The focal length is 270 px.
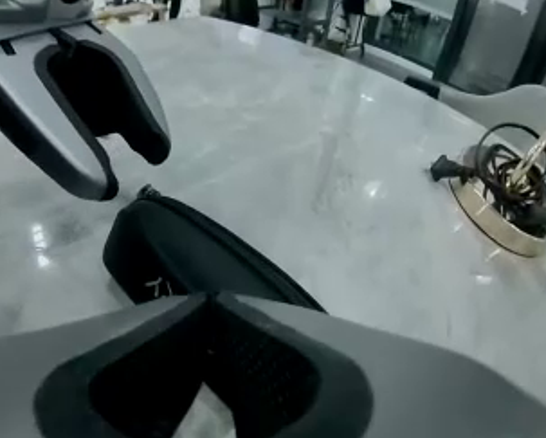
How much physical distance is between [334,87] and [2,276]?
482mm

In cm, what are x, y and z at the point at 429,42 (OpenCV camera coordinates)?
(170.6, -169.8, 232.9)

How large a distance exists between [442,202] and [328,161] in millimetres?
127

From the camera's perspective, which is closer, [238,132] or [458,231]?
[458,231]

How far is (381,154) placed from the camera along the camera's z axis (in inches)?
12.16

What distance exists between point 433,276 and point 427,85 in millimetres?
828

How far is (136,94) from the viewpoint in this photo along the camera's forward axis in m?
0.148

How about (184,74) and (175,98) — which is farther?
(184,74)

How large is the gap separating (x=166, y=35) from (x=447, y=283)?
683 millimetres

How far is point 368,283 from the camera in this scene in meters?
0.207

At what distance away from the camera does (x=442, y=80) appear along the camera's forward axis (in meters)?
2.454

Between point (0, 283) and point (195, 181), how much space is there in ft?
0.624

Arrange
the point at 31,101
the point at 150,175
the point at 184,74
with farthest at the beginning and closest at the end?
the point at 184,74 > the point at 150,175 > the point at 31,101

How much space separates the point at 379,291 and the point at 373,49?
3383 mm

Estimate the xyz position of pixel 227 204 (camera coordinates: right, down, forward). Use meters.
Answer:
(-0.038, -0.012, 0.233)

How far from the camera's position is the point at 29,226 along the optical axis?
0.183 m

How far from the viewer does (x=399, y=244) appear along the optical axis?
0.234 meters

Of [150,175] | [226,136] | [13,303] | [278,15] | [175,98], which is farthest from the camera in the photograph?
[278,15]

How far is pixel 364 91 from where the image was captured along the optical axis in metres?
0.417

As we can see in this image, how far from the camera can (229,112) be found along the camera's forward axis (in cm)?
32.3

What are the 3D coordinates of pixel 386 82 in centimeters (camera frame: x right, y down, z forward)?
(22.0, -24.1, 45.8)

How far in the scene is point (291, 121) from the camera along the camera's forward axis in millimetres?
327

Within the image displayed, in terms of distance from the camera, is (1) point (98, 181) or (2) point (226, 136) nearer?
(1) point (98, 181)
